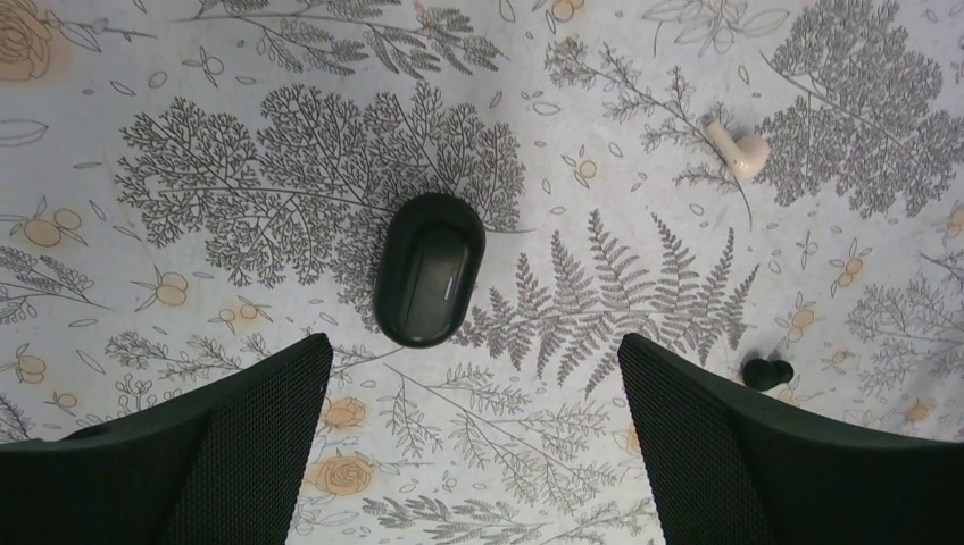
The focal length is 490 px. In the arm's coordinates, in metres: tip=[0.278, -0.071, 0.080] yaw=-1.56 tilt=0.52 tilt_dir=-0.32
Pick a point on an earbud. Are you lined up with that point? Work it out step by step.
Earbud: pixel (745, 153)
Going straight down, the gripper lands at: (456, 281)
Offset right in the picture ≈ 0.126 m
Offset up in the picture ≈ 0.045 m
Picture right, in the arm's axes = (cos(yaw), sin(yaw)) = (cos(-1.56), sin(-1.56)) = (0.011, -1.000)
Picture up, in the arm's axes = (-sin(yaw), cos(yaw)) = (1.000, 0.011)
Move = offset right × picture right + offset up × picture up = 0.126 × (0.011, -1.000) + 0.045 × (1.000, 0.011) = (0.046, -0.126) m
Goal = tip + move = (0.278, -0.071) + (0.046, -0.126) = (0.324, -0.197) m
Distance to move = √(0.046² + (-0.126)²) = 0.134 m
Lined up (within 0.02 m)? 0.134 ≥ 0.02, so no
